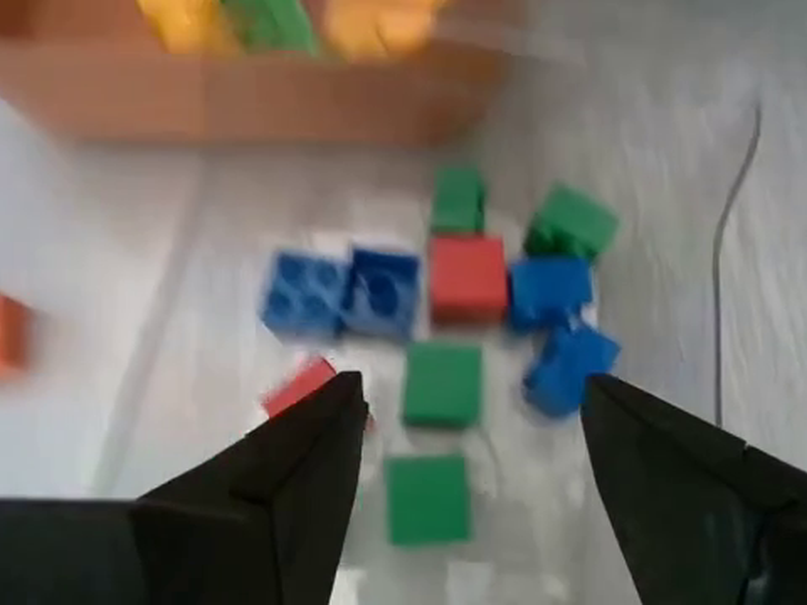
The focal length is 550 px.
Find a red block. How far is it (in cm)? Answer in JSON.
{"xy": [468, 274], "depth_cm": 22.4}
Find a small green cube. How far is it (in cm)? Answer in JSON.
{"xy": [427, 479], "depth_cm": 20.1}
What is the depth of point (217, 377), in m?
0.241
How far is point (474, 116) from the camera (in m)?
0.259
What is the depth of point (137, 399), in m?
0.238
